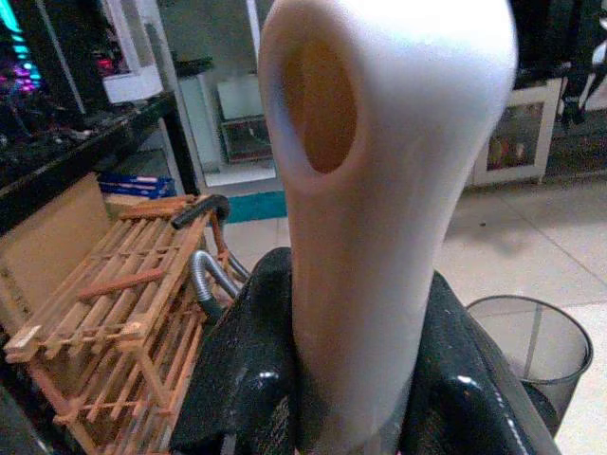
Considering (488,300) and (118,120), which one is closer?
(488,300)

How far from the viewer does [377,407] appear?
6.1 cm

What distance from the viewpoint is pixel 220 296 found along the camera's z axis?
105.9 centimetres

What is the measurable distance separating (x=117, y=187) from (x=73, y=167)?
0.32 m

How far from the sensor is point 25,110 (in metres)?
0.96

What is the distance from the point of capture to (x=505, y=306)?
87.1 cm

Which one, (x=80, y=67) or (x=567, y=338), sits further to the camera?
(x=80, y=67)

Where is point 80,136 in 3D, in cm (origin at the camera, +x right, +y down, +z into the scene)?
(-57.1, -23.1, 98.2)

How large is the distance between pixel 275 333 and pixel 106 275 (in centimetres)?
87.8

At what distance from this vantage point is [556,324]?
80.0 cm

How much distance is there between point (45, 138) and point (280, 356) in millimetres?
1123

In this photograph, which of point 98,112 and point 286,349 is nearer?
point 286,349

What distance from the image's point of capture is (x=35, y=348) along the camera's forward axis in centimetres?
67.4

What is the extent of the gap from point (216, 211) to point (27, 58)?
65.3 centimetres

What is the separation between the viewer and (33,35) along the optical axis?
90.8 centimetres

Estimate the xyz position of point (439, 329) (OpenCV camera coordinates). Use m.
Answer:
(0.023, 0.017, 0.064)

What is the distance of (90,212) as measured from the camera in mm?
1008
